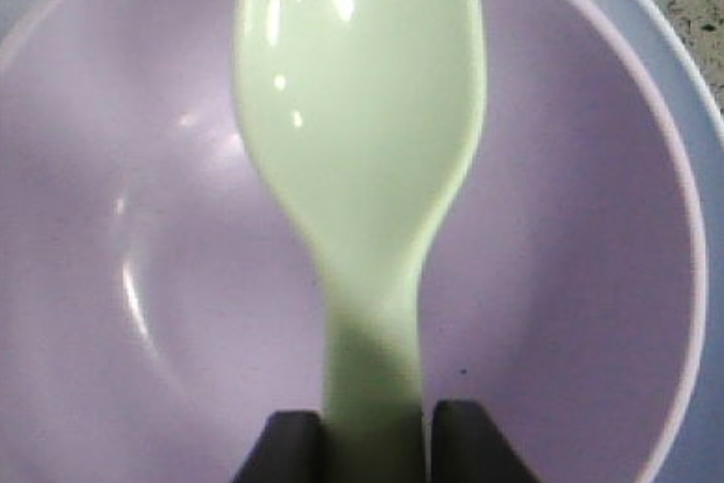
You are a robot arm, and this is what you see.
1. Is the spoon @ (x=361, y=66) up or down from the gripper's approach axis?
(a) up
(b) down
a
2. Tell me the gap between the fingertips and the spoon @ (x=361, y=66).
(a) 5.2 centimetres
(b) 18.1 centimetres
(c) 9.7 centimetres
a
